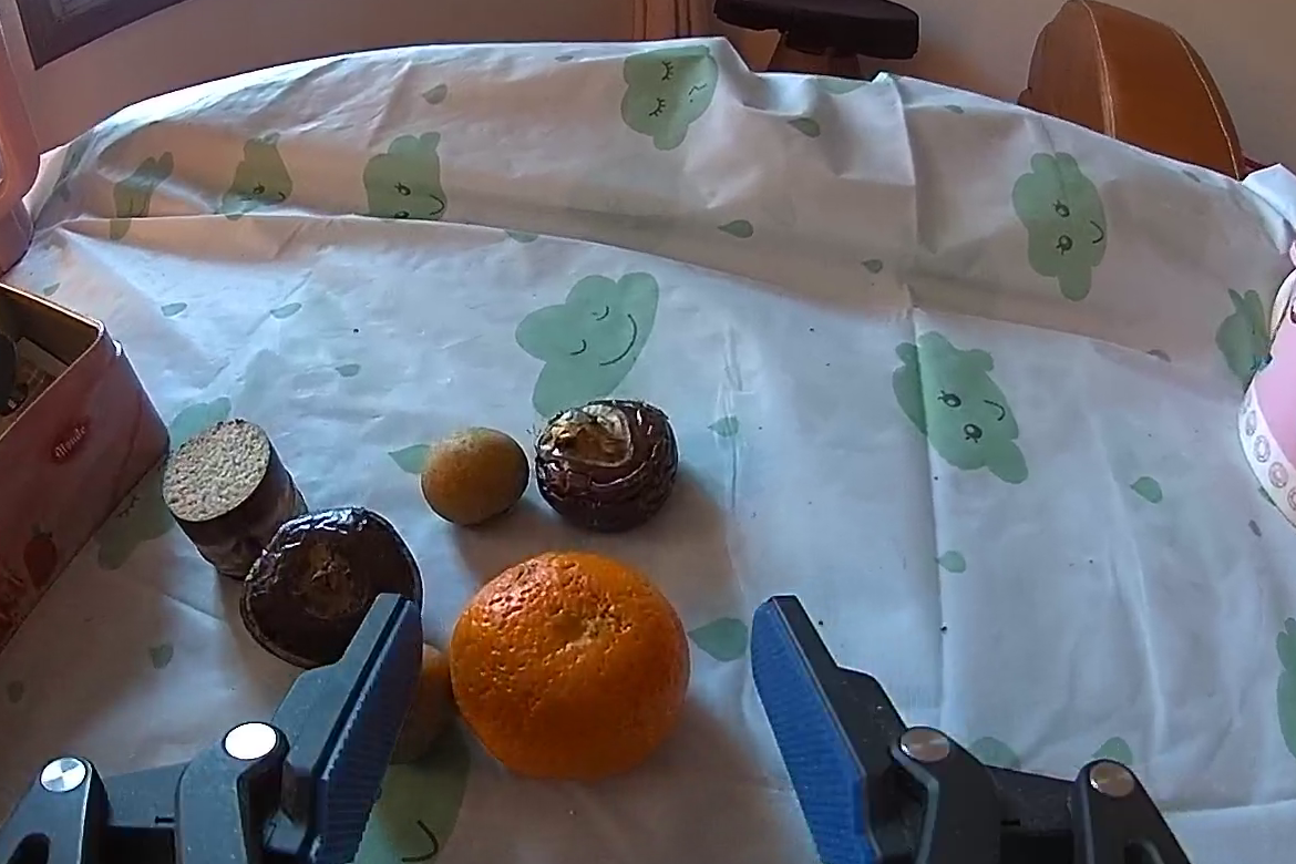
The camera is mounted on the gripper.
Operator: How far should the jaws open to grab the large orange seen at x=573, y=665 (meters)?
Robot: I'd estimate 0.045 meters.
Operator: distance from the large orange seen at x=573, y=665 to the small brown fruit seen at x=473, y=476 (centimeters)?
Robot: roughly 6.5 centimeters
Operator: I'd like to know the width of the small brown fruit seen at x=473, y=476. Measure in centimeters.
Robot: I'd estimate 2.8 centimeters.
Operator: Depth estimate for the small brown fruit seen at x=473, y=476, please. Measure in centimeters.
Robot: 16.5 centimeters, roughly.
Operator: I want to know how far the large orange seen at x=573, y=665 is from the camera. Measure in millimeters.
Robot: It's about 112 millimeters away.
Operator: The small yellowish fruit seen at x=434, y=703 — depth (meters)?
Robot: Around 0.124 meters.
